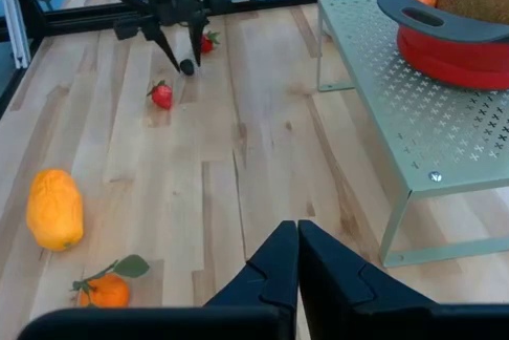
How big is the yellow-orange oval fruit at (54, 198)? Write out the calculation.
Actual size: about 9.5 cm
Edges: (54, 169), (54, 250)
Size in pixels = 250 - 169 = 81 px
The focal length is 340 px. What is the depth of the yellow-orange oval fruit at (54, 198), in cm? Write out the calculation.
Depth = focal length * actual size / size in pixels = 340 * 9.5 / 81 = 39.9 cm
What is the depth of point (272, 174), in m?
0.438
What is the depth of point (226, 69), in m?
0.588
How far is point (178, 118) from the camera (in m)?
0.515
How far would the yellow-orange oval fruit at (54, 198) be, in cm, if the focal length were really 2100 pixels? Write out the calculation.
Depth = focal length * actual size / size in pixels = 2100 * 9.5 / 81 = 246.3 cm
